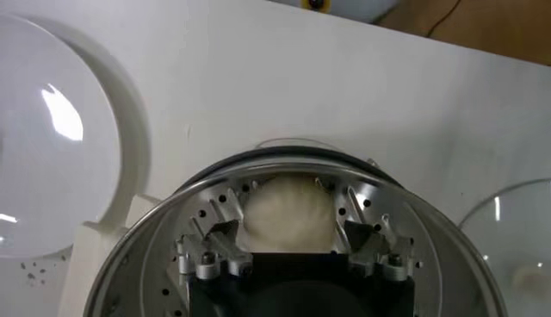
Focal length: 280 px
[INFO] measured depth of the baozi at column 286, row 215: 21.4cm
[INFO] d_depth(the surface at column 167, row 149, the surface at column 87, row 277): 18.5cm
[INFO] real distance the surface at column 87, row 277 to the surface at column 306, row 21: 35.4cm
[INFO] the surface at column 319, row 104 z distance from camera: 37.9cm
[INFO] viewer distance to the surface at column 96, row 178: 38.4cm
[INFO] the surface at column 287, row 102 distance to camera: 37.9cm
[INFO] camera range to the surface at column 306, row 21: 36.1cm
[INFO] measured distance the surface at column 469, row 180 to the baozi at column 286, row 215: 31.9cm
